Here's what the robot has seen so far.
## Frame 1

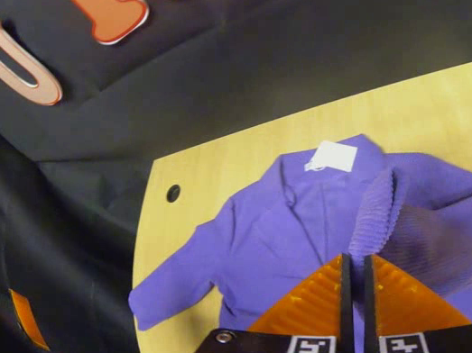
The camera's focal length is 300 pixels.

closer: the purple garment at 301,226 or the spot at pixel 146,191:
the purple garment at 301,226
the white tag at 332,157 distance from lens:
19.3 inches
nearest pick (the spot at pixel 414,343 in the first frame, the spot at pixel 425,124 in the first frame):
the spot at pixel 414,343 in the first frame
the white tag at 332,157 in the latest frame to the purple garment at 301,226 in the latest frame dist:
6.0 inches
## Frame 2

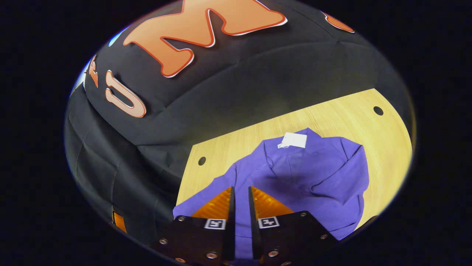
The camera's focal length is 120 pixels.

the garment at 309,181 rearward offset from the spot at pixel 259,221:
7.4 inches
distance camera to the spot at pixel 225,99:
14.4 inches
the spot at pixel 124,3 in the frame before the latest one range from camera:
11.9 inches
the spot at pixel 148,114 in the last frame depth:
15.6 inches
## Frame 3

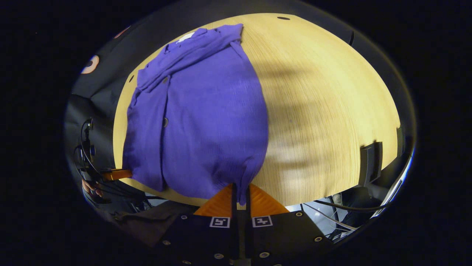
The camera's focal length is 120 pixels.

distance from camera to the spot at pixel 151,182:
7.4 inches
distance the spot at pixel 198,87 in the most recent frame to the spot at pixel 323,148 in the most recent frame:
9.0 inches
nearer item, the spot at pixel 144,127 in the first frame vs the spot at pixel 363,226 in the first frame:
the spot at pixel 363,226 in the first frame
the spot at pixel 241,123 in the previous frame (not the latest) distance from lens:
20.0 inches
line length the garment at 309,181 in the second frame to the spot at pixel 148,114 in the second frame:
25.4 inches
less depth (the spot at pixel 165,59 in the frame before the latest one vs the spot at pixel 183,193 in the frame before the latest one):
the spot at pixel 165,59 in the frame before the latest one
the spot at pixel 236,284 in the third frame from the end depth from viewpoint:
18.9 inches
